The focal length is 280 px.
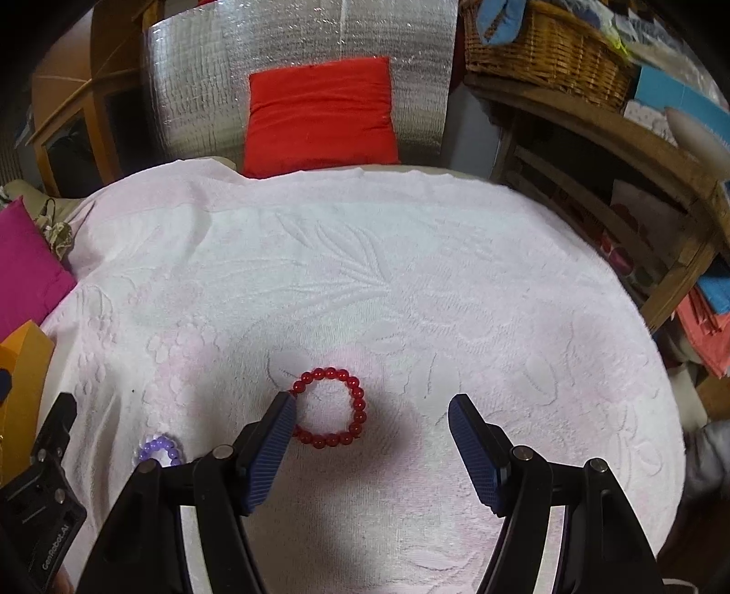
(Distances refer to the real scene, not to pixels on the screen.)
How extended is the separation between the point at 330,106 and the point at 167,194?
0.449 m

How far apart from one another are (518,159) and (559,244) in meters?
0.650

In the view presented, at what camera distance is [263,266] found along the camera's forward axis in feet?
0.970

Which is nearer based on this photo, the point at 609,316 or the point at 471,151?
the point at 609,316

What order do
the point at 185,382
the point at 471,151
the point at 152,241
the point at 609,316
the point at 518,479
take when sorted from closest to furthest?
1. the point at 518,479
2. the point at 185,382
3. the point at 609,316
4. the point at 152,241
5. the point at 471,151

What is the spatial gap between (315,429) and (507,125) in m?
1.051

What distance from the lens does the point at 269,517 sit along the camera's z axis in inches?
5.58

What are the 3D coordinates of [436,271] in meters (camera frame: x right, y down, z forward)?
(0.072, -0.054, 0.293)

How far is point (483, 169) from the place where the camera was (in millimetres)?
875

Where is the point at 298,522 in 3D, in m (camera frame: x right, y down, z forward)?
(-0.045, 0.128, 0.141)

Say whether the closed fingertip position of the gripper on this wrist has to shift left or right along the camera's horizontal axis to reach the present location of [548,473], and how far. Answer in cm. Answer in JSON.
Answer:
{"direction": "right", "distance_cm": 5.0}

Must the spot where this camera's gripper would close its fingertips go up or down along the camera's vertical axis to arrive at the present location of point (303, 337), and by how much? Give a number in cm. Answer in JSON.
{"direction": "up", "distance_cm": 2.3}

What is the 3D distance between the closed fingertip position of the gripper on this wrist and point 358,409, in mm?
68

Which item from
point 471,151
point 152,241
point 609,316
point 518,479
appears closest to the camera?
point 518,479

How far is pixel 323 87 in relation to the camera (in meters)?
0.545

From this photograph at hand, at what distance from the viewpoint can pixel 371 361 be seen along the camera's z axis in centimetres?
21.8

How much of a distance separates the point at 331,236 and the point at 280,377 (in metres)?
0.196

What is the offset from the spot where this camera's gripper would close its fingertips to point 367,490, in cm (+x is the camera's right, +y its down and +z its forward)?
(-0.2, 7.2, 2.9)

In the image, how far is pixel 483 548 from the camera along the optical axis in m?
0.129

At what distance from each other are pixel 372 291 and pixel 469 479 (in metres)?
0.185

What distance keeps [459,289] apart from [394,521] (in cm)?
21.9

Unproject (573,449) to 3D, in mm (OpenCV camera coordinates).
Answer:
(169, 105, 169)

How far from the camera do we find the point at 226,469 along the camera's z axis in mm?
65

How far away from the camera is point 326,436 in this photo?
179 mm

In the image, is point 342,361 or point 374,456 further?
point 342,361

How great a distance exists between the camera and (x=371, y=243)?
32.3cm

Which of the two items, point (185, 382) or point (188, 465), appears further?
point (185, 382)
